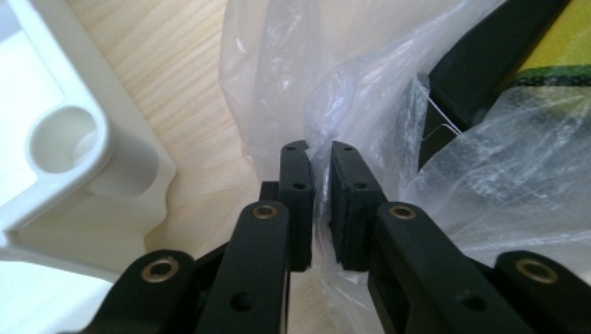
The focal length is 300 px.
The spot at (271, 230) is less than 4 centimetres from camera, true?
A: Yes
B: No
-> B
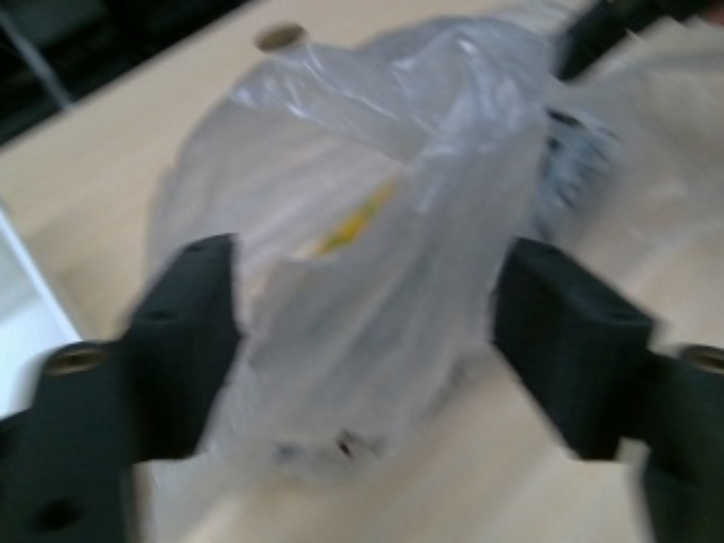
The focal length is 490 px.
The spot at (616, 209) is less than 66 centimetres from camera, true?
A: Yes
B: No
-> A
